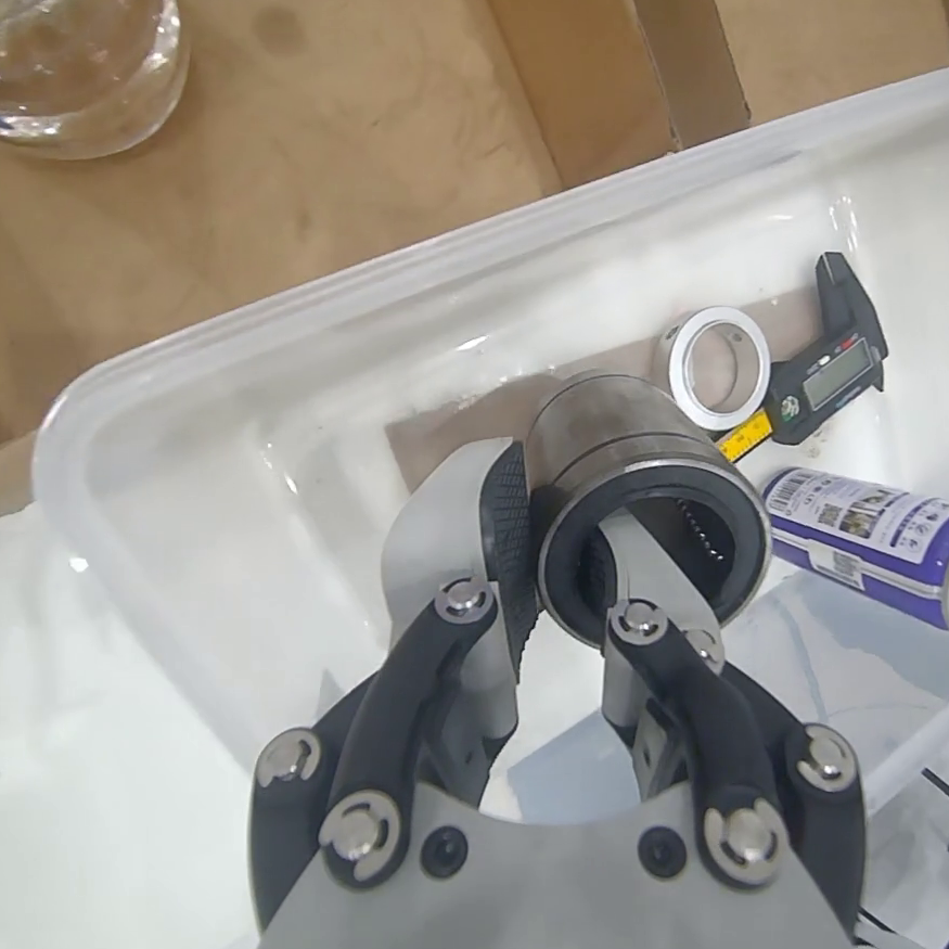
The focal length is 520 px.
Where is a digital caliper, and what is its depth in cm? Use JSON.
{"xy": [830, 368], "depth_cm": 22.8}
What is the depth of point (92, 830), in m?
0.172
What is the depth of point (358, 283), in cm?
9.1
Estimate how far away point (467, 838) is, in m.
0.061
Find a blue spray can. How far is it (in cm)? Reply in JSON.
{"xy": [898, 541], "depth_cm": 17.5}
